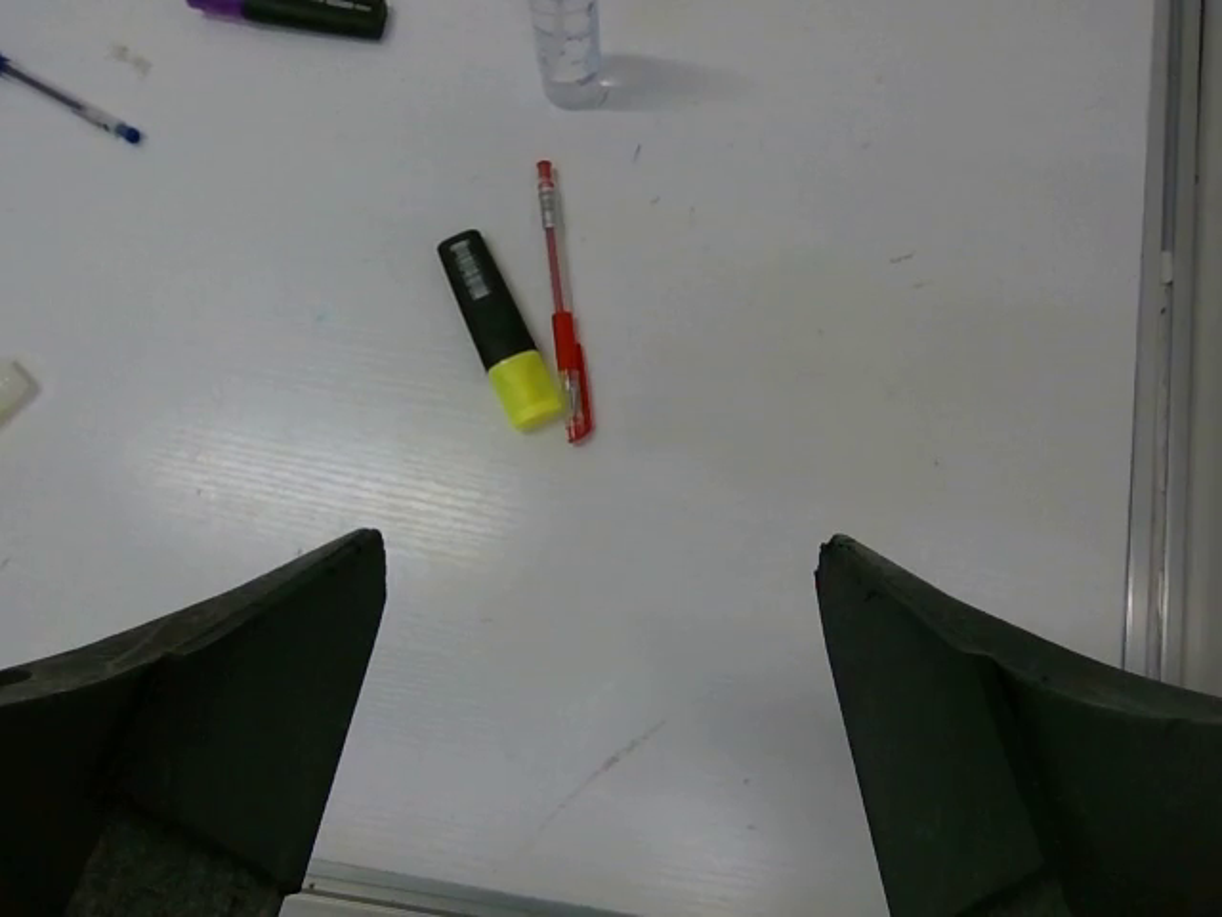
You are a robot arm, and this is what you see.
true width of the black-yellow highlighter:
2.6 cm
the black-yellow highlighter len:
10.6 cm
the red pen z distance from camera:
37.0 cm
